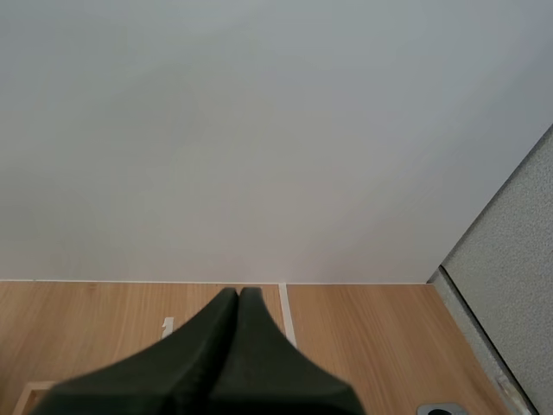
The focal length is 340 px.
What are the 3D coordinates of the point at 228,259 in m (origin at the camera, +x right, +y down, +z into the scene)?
(-0.071, 0.069, 0.476)

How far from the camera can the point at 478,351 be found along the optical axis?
480 mm

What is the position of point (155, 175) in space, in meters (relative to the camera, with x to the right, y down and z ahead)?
(-0.134, -0.038, 0.366)

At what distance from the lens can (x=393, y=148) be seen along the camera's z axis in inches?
14.75

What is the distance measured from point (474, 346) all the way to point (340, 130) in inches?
15.07

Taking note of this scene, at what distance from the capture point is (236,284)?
511 millimetres

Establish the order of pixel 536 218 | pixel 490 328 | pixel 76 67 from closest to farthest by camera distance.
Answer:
pixel 76 67 < pixel 536 218 < pixel 490 328

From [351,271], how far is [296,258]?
9.9cm

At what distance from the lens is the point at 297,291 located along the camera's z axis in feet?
1.708

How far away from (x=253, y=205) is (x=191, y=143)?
0.110 meters

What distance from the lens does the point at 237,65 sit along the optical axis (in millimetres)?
294

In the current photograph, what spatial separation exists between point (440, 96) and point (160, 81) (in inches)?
10.70

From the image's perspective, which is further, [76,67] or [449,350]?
[449,350]

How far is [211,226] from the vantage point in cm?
42.8

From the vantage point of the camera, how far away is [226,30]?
10.81 inches

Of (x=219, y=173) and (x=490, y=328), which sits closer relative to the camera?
(x=219, y=173)

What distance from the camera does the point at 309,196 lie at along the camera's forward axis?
1.348 feet

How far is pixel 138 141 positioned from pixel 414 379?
445 millimetres

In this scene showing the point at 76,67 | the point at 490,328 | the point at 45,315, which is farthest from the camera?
the point at 490,328

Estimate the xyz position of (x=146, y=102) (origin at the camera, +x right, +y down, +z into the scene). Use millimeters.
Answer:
(-122, -100, 308)

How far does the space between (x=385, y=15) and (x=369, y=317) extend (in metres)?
0.399

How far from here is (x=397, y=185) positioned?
41.5 centimetres

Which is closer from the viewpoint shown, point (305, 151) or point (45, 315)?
point (305, 151)
